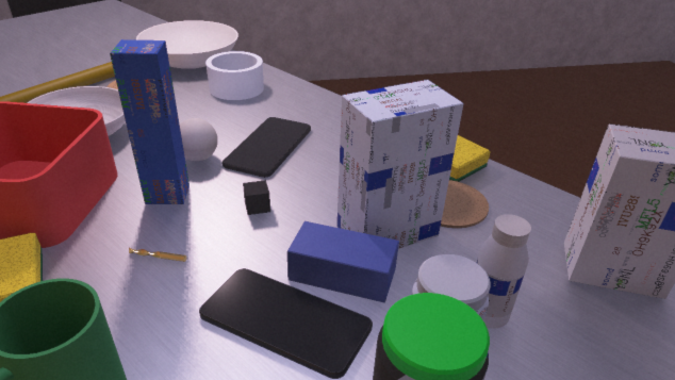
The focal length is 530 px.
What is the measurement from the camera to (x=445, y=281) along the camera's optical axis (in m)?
0.41

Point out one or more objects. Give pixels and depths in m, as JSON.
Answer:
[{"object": "cube", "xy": [257, 197], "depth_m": 0.615}, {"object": "bottle", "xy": [505, 266], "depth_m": 0.450}, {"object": "phone", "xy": [289, 321], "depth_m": 0.481}]

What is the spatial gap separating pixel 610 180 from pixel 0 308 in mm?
502

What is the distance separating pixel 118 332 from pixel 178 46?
71.5 cm

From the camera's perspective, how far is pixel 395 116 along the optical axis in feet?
1.58

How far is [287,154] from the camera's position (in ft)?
2.41

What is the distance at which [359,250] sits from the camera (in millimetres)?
517

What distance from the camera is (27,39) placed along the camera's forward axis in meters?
1.08

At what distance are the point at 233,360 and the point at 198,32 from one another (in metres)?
0.79

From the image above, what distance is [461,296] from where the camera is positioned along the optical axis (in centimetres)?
39.5

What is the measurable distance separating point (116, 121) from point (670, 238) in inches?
26.44

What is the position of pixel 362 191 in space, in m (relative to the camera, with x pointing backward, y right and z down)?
(-0.523, 0.025, 0.001)

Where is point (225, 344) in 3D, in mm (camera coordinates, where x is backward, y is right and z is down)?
(-468, -100, 138)

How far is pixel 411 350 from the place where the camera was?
332 mm

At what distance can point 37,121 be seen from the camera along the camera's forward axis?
0.67 m
